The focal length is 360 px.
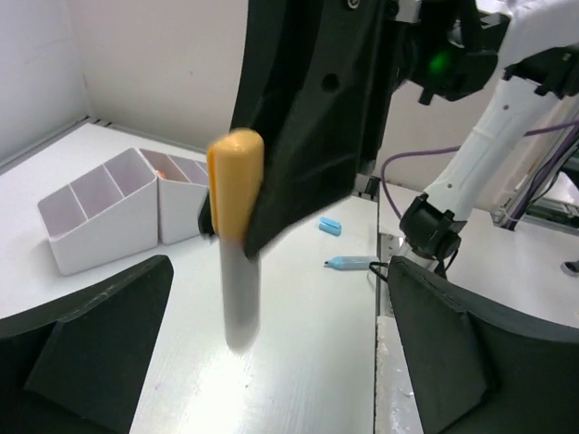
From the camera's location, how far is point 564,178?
1.11m

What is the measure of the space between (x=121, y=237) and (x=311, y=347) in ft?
1.03

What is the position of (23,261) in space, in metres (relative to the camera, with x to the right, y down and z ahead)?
(-0.379, 0.063, 0.510)

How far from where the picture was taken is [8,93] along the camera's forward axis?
2.263 ft

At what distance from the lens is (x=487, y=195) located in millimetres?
838

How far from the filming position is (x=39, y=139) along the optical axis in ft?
2.56

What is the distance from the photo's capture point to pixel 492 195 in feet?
2.74

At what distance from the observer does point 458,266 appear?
0.68 metres

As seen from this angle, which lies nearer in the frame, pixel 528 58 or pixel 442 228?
pixel 528 58

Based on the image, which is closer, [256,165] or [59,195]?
[256,165]

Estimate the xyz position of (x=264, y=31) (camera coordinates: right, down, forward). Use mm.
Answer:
(-11, -80, 157)

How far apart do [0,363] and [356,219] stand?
0.71m

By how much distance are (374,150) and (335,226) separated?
518mm

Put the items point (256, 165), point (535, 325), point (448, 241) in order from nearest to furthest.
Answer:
1. point (535, 325)
2. point (256, 165)
3. point (448, 241)

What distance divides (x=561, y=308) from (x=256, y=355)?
572mm

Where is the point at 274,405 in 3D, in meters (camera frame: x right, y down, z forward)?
(-0.018, 0.225, 0.425)

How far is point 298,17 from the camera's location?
157mm

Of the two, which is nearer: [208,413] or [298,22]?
[298,22]

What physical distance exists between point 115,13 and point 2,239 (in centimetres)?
51.7

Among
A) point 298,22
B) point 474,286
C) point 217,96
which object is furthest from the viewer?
point 217,96

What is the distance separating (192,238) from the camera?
612 mm

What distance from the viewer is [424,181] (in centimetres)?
85.5

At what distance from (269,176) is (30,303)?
0.48 m
